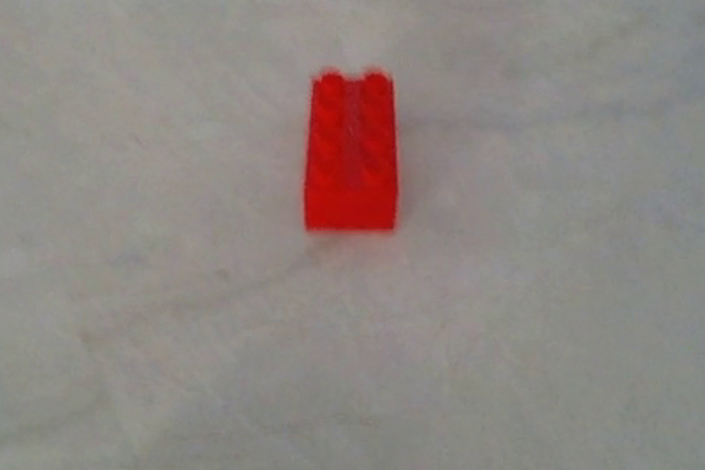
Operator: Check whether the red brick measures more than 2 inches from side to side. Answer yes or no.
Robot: no
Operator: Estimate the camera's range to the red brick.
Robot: 9.4 inches
